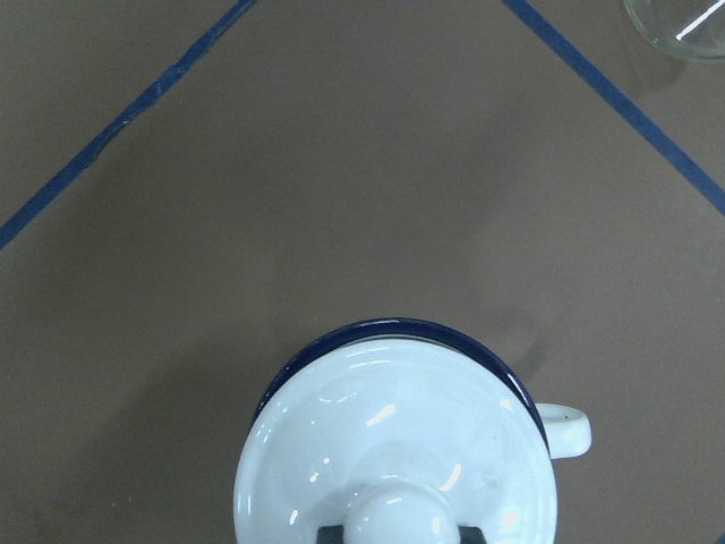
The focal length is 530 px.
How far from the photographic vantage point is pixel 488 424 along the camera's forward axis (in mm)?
158

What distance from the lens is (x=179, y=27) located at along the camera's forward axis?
1.012 feet

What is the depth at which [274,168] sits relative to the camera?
300 mm

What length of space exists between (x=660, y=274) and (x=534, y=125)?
0.352 feet

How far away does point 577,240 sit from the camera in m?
0.289

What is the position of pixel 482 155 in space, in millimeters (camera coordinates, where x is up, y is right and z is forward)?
(66, 67, 295)

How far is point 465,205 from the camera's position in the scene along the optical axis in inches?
11.56

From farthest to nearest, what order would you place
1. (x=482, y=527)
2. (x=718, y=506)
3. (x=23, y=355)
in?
(x=23, y=355) > (x=718, y=506) > (x=482, y=527)

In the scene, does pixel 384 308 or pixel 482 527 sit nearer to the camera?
pixel 482 527

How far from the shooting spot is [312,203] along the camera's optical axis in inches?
11.73

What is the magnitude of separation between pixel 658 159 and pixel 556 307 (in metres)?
0.100

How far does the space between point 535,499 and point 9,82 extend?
355 millimetres

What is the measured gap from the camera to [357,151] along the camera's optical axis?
0.979ft

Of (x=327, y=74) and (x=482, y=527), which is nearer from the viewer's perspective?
(x=482, y=527)

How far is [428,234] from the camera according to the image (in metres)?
0.294

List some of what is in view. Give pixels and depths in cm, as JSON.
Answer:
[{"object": "white lid", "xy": [374, 436], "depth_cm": 15.4}]

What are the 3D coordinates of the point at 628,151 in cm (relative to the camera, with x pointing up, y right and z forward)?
(6.8, 14.7, 29.1)

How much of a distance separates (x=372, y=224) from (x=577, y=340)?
0.129 metres
